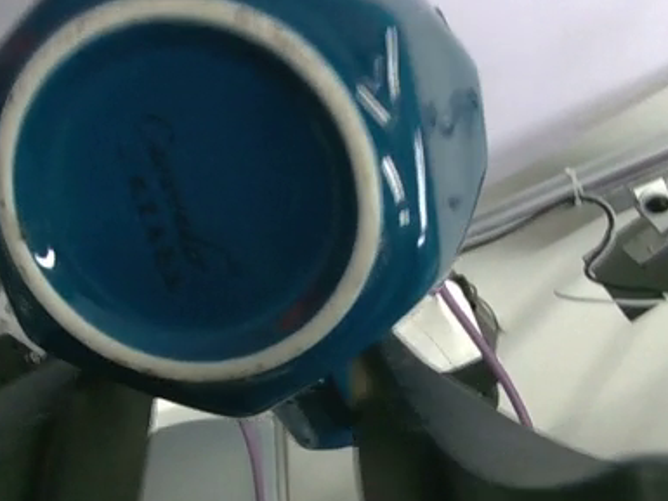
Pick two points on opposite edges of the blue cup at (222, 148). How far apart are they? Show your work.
True span ≈ 6.4 cm
Edge pixels: (18, 27), (440, 278)
Apparent span = sqrt((440 - 18)^2 + (278 - 27)^2) = 491 px
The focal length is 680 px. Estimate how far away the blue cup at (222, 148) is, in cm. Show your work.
Depth = focal length * true span / apparent span = 680 * 6.4 / 491 = 8.9 cm
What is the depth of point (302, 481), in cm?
114.2
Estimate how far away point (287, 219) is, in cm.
8.9
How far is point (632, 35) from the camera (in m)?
0.742
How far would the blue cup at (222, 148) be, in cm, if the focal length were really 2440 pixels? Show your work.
Depth = focal length * true span / apparent span = 2440 * 6.4 / 491 = 31.8 cm
